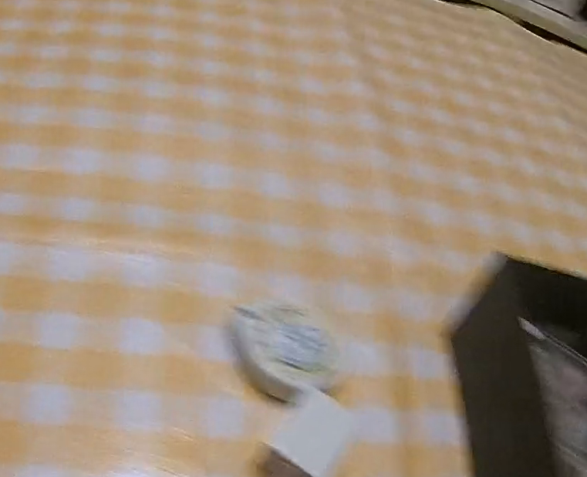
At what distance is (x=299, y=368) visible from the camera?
26.5 cm

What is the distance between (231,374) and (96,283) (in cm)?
8.2

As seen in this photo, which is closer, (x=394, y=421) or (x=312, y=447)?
(x=312, y=447)

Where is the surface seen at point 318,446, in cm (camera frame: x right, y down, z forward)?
(1.2, 8.8, 23.5)

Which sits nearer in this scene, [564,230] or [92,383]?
[92,383]

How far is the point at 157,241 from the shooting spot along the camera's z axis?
12.08 inches

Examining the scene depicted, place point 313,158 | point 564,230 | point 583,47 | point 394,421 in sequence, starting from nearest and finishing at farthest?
1. point 394,421
2. point 313,158
3. point 564,230
4. point 583,47

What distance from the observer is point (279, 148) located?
38.9 cm

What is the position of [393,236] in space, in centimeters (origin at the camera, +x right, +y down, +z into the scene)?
(6.4, -0.3, 36.9)

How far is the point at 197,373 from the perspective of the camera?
0.262 m

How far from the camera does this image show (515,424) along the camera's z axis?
0.246 m

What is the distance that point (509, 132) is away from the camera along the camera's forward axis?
0.507 metres

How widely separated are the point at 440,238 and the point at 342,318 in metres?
0.110

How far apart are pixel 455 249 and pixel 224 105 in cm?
18.6

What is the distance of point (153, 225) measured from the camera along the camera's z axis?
31.4 centimetres

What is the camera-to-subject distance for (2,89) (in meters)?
0.351

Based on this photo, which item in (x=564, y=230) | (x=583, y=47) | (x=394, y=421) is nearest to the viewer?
(x=394, y=421)

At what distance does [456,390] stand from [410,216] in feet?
0.417

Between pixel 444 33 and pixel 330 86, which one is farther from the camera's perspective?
pixel 444 33

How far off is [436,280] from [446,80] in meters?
0.256

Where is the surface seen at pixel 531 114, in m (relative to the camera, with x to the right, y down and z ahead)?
(0.242, -0.135, 0.543)

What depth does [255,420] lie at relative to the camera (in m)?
0.254

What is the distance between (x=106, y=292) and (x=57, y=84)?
0.179 metres
